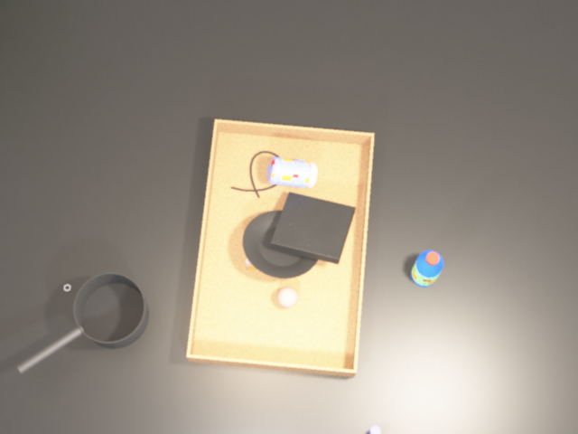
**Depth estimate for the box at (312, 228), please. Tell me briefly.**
About 8.7ft from the camera.

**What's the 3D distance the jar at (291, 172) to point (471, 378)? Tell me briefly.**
Approximately 2.2ft.

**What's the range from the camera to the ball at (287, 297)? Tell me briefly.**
Maybe 8.6ft.

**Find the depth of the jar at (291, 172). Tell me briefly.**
Estimated at 8.8ft.

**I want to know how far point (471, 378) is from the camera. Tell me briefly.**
About 8.6ft.

